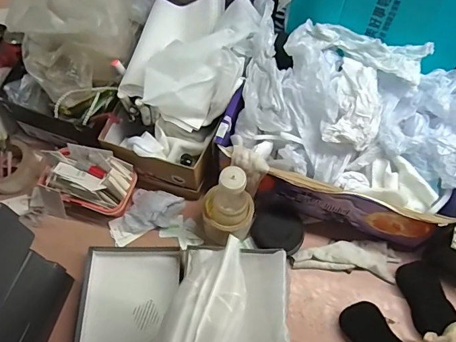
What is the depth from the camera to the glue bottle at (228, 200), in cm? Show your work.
Edge pixels: (224, 168), (224, 245)
Real size across the line of sight ≈ 12.8 cm
Size in pixels = 245 − 168 = 77 px
Focal length ≈ 380 px
Distance from the camera = focal length × real size / size in pixels = 380 × 12.8 / 77 = 63.2 cm
